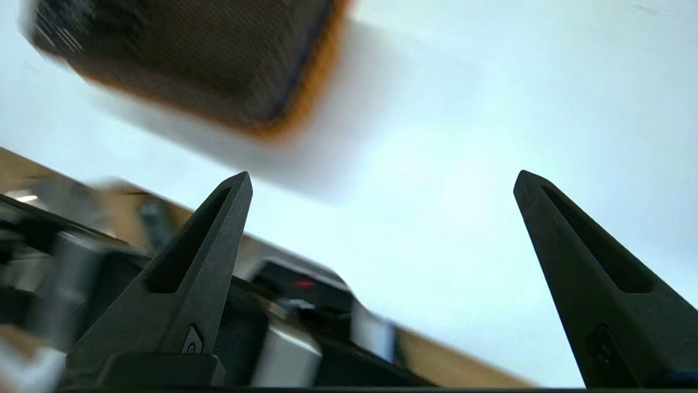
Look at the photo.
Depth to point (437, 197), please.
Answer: It's roughly 38.9 cm from the lens.
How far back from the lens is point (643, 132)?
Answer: Around 35.8 cm.
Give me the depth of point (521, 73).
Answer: About 39.3 cm.
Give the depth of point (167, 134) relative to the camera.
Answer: Somewhere near 47.6 cm.
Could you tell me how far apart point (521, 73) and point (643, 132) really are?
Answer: roughly 13.5 cm
